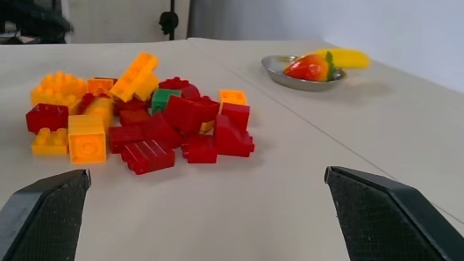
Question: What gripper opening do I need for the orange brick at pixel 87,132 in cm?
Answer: 3.2 centimetres

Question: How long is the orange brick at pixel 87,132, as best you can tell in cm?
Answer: 4.6 centimetres

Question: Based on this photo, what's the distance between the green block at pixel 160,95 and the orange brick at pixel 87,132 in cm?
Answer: 11.6 centimetres

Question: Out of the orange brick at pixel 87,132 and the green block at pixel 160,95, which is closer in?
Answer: The orange brick

